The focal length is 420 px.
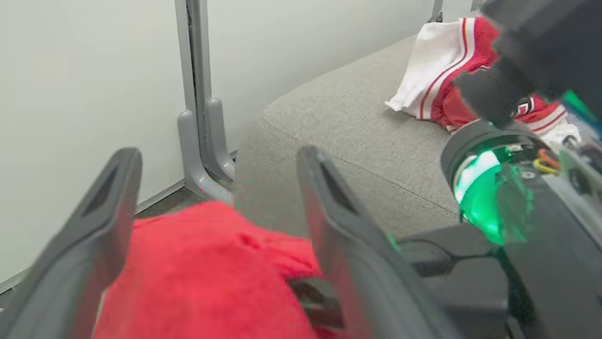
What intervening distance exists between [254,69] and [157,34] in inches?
11.32

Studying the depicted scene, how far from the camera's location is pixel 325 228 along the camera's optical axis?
0.084 meters

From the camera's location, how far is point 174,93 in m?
0.785

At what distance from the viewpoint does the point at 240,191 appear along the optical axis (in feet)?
2.200

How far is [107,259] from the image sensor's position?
0.259 feet

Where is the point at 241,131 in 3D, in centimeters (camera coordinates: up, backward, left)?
(9.5, -99.8, 14.4)

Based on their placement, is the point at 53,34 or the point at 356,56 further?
the point at 356,56

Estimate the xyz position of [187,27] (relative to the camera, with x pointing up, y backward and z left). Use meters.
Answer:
(0.274, -0.748, 0.215)

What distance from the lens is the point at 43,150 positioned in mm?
615

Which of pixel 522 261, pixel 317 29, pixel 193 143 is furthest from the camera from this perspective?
pixel 317 29

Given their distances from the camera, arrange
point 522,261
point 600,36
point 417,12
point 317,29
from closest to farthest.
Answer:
1. point 600,36
2. point 522,261
3. point 317,29
4. point 417,12

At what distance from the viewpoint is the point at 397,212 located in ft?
1.576

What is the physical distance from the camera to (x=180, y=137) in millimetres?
848

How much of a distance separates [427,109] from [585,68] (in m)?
0.468

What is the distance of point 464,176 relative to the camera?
0.563 feet

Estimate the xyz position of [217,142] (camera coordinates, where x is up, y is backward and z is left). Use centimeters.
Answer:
(6.3, -92.8, 19.1)

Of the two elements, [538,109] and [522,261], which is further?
[538,109]

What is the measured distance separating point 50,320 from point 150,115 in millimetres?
756

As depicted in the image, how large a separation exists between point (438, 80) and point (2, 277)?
29.36 inches

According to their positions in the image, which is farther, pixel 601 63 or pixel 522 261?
pixel 522 261

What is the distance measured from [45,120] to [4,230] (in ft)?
0.653

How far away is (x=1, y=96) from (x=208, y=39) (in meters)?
0.403

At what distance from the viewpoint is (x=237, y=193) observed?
0.684 metres
